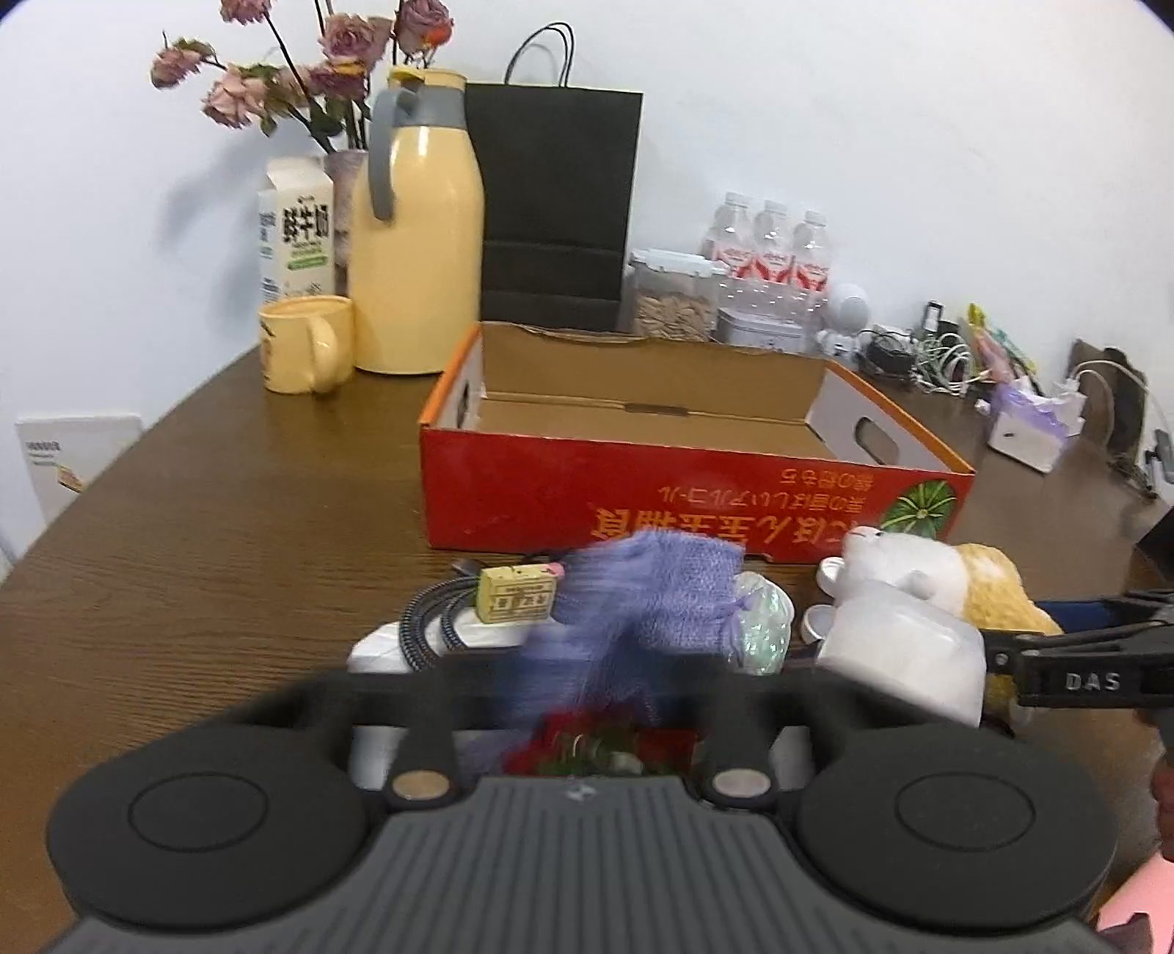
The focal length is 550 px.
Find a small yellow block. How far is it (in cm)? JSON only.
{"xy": [514, 596], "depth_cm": 21.8}
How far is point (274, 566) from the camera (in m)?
0.26
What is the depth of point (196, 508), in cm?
28.8
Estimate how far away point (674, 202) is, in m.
0.68
